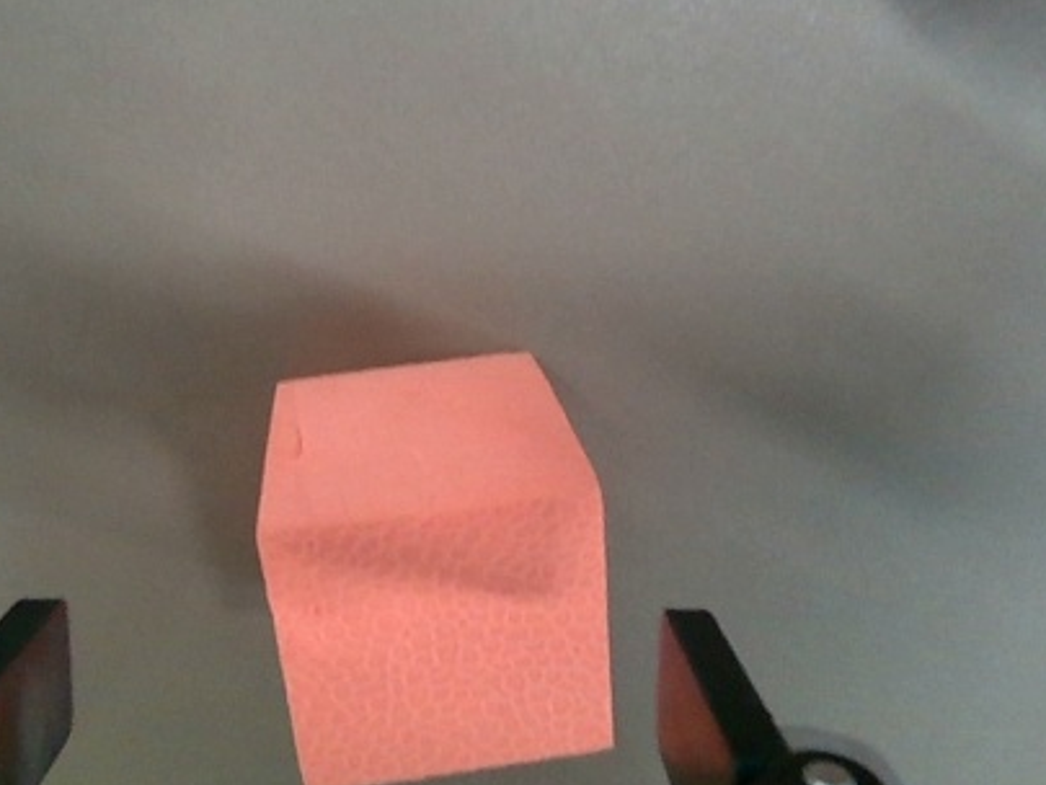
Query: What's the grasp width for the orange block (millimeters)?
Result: 56 millimetres
